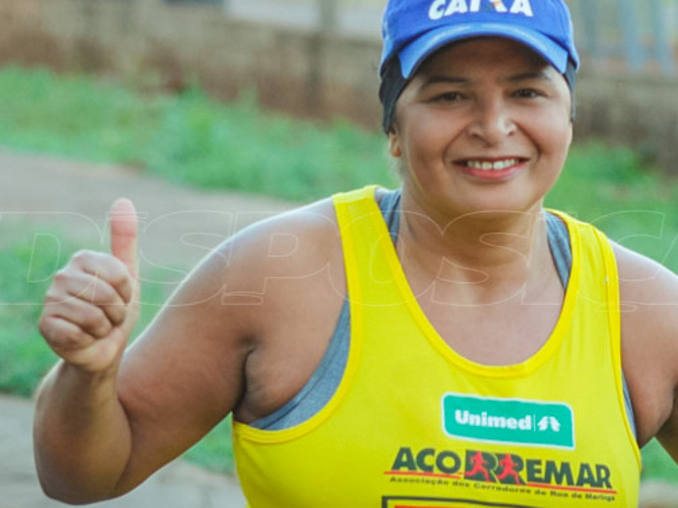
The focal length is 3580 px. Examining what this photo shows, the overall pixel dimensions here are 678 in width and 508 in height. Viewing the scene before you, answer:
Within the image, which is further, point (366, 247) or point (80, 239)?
point (80, 239)

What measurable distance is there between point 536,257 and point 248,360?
0.47 m

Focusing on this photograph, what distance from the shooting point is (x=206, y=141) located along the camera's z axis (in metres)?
19.8

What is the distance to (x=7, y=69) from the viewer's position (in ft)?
88.2

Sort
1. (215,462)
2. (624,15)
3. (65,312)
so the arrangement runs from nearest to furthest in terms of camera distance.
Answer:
(65,312) → (215,462) → (624,15)

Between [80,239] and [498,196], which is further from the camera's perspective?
[80,239]

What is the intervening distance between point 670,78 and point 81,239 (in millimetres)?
4472

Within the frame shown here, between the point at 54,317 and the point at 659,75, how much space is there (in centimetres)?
1427

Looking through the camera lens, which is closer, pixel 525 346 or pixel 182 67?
pixel 525 346

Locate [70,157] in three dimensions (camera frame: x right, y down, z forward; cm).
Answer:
(-152, -54, 2021)

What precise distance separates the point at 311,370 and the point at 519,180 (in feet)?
1.35

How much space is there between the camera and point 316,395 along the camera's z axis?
4902 millimetres

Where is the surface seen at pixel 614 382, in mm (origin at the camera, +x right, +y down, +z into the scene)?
(383, 179, 4988)

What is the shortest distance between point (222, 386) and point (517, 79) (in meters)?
0.61

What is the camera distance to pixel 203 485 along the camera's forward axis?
988 centimetres

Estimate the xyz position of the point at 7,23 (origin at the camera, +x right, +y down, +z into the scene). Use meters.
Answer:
(-2.55, -1.77, 27.49)

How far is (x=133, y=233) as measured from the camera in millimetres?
4691

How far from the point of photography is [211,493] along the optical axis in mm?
9745

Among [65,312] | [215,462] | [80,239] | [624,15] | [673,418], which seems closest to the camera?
[65,312]

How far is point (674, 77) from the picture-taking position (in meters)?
18.4

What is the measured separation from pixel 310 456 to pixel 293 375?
0.15 m

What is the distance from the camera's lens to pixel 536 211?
5.19 meters

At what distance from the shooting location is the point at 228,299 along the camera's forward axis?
511 centimetres
